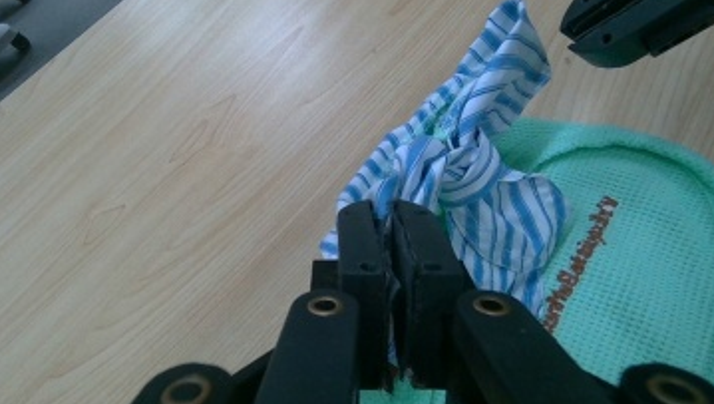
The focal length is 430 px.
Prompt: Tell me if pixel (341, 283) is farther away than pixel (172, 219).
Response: No.

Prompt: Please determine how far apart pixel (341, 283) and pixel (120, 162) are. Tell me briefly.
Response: Straight line: 240 mm.

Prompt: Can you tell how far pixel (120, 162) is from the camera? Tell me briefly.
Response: Roughly 265 mm from the viewpoint.

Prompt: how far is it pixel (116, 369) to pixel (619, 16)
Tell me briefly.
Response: 247 mm

